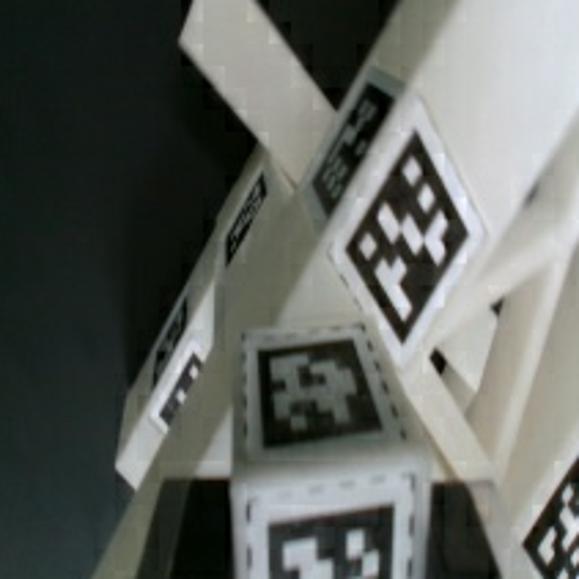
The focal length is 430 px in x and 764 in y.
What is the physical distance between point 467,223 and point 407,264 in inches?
0.54

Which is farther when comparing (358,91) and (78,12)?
(78,12)

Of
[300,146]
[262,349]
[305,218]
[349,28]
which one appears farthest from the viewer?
[349,28]

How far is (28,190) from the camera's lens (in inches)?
6.95

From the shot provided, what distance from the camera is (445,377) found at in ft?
0.654

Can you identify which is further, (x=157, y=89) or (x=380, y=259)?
(x=157, y=89)

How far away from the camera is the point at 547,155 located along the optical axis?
3.63 inches

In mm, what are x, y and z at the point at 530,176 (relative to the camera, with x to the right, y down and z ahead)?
(52, -14, 93)

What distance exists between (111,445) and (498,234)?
0.175 metres

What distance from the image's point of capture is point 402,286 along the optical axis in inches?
3.69

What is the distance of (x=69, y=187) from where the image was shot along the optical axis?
17.9cm

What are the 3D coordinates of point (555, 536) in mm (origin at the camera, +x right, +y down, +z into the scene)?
(71, 37, 116)

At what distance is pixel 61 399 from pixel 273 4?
13.4 centimetres

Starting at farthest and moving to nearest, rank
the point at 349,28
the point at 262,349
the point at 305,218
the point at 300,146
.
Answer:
the point at 349,28 → the point at 300,146 → the point at 305,218 → the point at 262,349

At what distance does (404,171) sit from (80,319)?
0.504 feet

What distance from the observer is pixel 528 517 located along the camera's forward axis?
11.4cm

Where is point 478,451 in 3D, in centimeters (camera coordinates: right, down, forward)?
(5.2, 2.5, 11.8)

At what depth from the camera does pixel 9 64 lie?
167 millimetres

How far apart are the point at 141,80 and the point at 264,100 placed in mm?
55

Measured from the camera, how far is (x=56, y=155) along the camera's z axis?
175 mm

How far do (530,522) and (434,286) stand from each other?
51 mm

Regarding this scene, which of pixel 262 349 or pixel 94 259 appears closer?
pixel 262 349

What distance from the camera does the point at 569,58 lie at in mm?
89
